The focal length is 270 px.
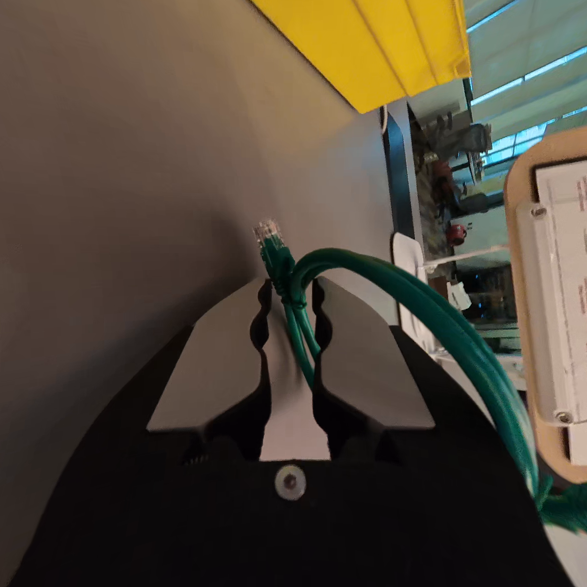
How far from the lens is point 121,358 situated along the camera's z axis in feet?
0.308

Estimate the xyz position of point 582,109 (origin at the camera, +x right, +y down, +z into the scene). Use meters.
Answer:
(5.096, -3.255, 4.721)

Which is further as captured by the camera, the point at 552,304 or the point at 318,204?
the point at 552,304

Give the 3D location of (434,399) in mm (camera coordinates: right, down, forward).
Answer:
(37, 28, 70)

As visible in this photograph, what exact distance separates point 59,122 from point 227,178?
6.7 centimetres

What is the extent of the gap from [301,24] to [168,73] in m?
0.124

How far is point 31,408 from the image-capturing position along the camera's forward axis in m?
0.075

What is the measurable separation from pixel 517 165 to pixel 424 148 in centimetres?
489.3

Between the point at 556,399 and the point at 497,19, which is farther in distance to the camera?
the point at 497,19

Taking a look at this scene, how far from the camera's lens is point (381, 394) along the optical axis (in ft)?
0.233

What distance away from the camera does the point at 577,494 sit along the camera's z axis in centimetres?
8.7

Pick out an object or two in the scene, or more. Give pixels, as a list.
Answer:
- clear plug [267, 230]
- green ethernet cord [407, 291]

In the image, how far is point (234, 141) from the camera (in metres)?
0.148

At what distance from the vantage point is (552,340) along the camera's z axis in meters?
0.244

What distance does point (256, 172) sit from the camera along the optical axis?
0.160 meters

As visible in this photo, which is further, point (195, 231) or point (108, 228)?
point (195, 231)

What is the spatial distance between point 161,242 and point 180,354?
0.170 feet

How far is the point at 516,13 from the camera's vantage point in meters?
2.969
